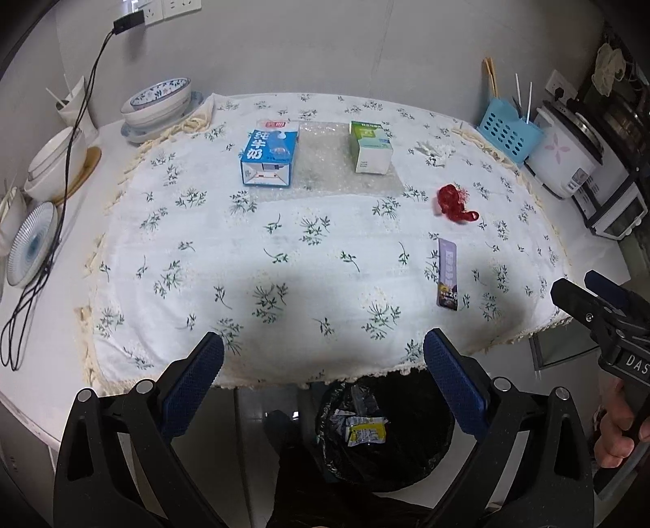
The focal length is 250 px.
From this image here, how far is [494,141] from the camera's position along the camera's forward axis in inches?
18.52

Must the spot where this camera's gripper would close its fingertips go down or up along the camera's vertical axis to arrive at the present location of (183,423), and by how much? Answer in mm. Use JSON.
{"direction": "down", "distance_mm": 18}

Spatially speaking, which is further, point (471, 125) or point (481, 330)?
point (471, 125)

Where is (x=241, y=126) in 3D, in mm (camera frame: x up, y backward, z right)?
(257, -389, -147)

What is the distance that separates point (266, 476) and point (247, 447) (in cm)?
15.9

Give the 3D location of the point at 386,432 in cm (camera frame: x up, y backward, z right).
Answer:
(-43.0, -53.1, 16.5)

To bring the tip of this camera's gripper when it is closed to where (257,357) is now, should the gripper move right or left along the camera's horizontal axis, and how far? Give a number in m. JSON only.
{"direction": "left", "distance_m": 0.061}

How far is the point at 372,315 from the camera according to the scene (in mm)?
253

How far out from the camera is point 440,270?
0.287 meters

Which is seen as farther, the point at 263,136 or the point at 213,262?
the point at 263,136

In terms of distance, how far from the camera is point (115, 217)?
0.267 meters

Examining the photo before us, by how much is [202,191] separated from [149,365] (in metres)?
0.236

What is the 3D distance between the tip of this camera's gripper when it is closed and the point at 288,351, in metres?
0.112

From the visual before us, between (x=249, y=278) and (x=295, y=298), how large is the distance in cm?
5.4

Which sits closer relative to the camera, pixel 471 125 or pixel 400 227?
pixel 400 227

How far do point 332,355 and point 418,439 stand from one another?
42.3 centimetres

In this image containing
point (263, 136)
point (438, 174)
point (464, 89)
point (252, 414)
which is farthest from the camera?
point (252, 414)

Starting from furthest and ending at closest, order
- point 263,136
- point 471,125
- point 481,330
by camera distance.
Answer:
point 471,125 → point 263,136 → point 481,330

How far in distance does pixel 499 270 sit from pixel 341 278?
0.242 metres

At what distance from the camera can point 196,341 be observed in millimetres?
217

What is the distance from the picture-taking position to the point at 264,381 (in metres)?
0.224

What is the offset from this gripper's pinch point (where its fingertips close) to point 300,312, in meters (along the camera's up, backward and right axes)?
(-0.010, -0.118, -0.022)

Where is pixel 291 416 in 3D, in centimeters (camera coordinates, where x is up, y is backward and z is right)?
(-61.3, -89.1, -12.6)

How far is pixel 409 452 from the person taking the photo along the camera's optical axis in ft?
1.356

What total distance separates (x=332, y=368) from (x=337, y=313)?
57 millimetres

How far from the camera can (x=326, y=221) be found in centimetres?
30.4

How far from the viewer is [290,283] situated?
0.261 m
